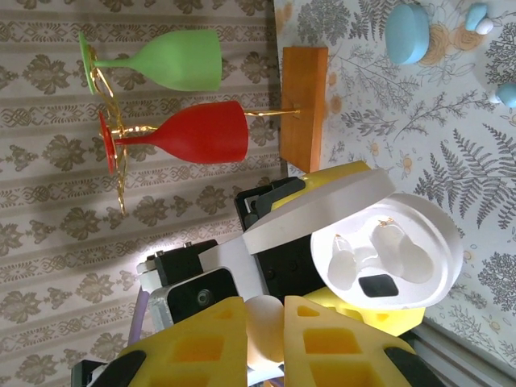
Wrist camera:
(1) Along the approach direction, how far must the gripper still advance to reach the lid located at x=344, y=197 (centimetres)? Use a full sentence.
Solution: Along where the gripper points, the separation between its tips and the lid located at x=344, y=197 is 0.7 centimetres.
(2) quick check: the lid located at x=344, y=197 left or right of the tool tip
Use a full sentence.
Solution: The lid located at x=344, y=197 is positioned to the gripper's right.
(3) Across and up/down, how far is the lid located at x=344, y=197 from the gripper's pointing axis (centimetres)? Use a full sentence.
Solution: To center the lid located at x=344, y=197 on the tool axis, the gripper moves 2.1 centimetres to the right and 3.5 centimetres up.
